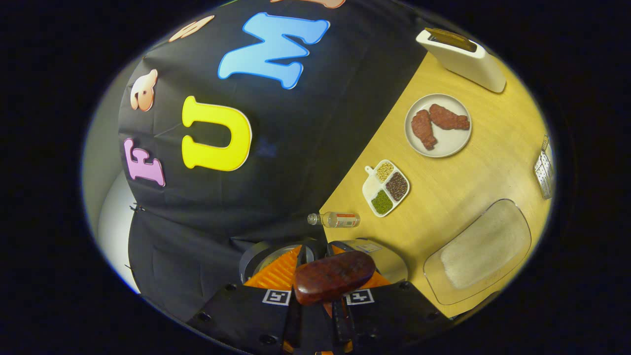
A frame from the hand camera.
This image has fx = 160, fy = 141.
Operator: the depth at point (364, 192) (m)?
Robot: Looks like 0.549 metres.
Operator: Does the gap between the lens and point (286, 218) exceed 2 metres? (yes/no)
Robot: No
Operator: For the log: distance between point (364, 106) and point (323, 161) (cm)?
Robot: Around 30.2 centimetres, point to point.
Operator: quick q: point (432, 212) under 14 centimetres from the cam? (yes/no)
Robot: No
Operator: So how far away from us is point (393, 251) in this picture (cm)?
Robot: Roughly 39.6 centimetres from the viewpoint.
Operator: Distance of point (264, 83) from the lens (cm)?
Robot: Approximately 39.9 centimetres.
